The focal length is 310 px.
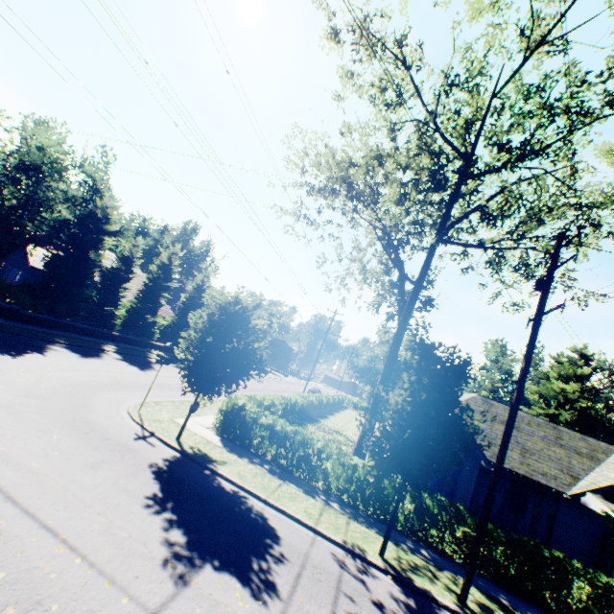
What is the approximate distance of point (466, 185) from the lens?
46.3ft

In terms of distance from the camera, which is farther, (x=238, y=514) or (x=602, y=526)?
(x=602, y=526)

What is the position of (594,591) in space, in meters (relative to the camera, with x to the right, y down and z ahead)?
(9.45, 9.36, 10.10)

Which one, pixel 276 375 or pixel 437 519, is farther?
pixel 276 375

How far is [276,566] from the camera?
23.6 feet

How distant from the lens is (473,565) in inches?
346

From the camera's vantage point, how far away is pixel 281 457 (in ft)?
46.0

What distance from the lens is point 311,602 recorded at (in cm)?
653

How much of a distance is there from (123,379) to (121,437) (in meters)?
7.88

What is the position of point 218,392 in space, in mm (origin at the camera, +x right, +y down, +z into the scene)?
(-3256, 3151, 11266)

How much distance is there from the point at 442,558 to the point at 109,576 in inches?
433

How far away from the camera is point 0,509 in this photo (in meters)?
5.62

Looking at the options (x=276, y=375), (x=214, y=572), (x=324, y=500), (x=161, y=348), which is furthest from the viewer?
(x=276, y=375)

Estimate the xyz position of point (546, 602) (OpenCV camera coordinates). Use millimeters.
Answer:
(8065, 9940, 10344)

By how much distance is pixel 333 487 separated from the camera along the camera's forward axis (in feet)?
44.9

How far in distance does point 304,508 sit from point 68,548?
6970mm

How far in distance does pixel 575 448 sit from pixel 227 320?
26488mm

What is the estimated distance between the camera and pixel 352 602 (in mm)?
7059

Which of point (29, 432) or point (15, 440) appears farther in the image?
point (29, 432)

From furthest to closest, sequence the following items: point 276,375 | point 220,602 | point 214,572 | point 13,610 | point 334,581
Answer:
point 276,375 → point 334,581 → point 214,572 → point 220,602 → point 13,610

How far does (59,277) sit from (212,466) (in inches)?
787

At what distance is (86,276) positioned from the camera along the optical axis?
75.9ft

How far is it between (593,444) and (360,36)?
3043cm
